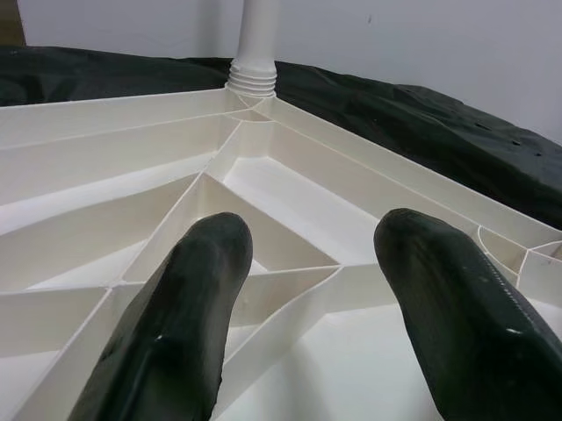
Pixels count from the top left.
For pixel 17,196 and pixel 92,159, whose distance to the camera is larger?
pixel 92,159
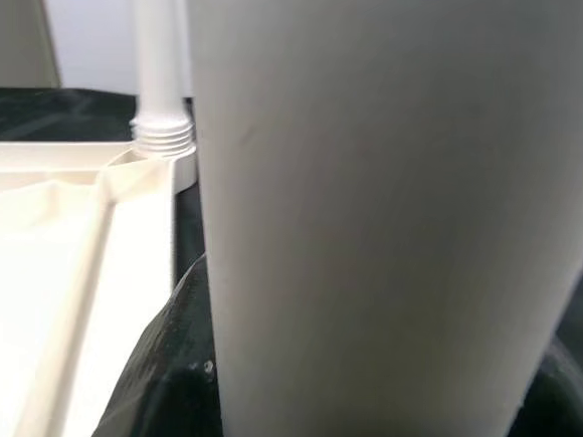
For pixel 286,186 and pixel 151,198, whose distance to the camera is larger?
pixel 151,198
